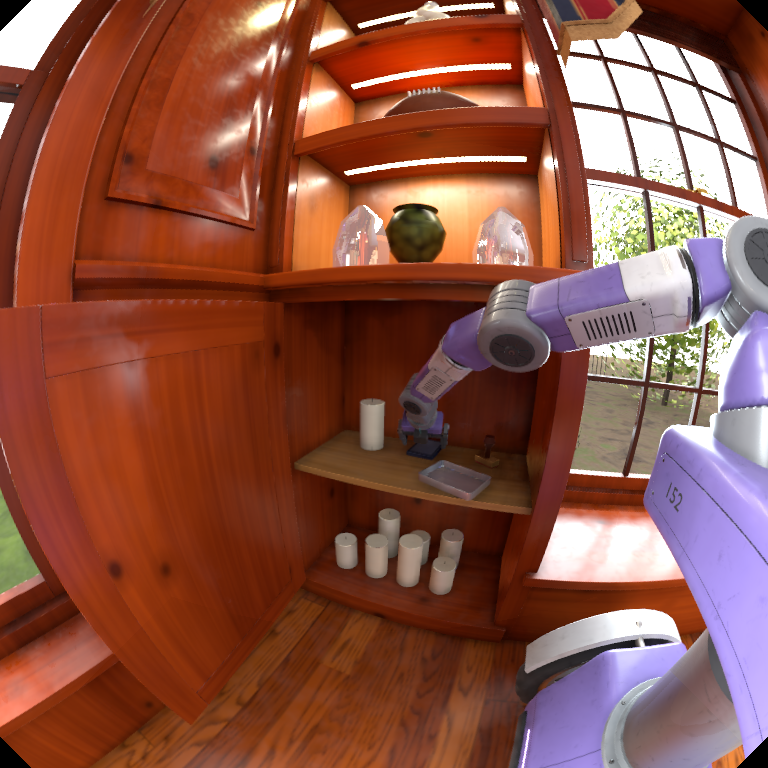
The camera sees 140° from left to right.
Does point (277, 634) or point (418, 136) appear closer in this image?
point (418, 136)

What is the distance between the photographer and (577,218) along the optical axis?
41.0cm

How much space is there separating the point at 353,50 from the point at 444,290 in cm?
76.2

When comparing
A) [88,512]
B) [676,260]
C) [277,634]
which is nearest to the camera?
[676,260]

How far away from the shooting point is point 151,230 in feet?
1.212

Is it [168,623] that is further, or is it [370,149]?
[370,149]

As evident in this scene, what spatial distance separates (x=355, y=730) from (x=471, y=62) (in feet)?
5.482

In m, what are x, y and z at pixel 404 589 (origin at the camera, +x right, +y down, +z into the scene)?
(0.059, 0.589, 0.767)

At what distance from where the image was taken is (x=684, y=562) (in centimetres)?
13.5

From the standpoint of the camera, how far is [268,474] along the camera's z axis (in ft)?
2.028

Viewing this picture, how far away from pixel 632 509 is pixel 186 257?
4.325 feet

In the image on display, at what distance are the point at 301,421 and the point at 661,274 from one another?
76.6 cm

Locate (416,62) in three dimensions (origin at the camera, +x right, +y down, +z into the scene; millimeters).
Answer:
(92, -907, 550)

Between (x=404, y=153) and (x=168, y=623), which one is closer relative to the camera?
(x=168, y=623)

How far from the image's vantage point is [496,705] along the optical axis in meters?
0.413

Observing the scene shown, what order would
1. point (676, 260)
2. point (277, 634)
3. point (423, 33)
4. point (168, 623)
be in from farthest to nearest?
1. point (277, 634)
2. point (423, 33)
3. point (168, 623)
4. point (676, 260)

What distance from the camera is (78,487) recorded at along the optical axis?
224mm

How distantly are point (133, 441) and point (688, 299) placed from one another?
0.640 metres

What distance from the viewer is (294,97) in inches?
21.28

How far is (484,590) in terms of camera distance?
0.744 meters

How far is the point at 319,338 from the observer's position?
32.03 inches

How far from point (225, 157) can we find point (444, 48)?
0.649 meters

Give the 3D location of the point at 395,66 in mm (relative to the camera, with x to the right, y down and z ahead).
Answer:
(33, -914, 573)
